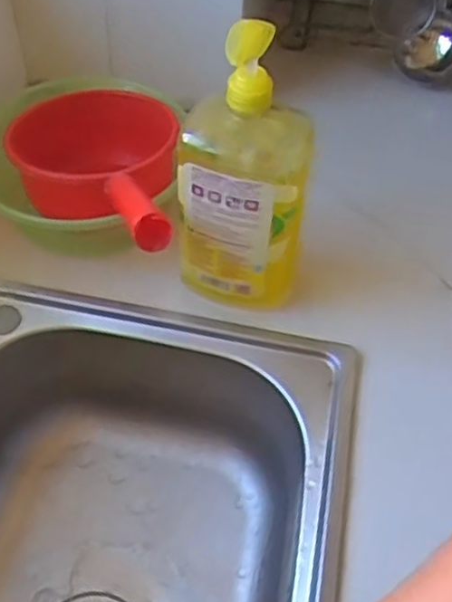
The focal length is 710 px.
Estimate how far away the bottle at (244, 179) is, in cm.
63.0
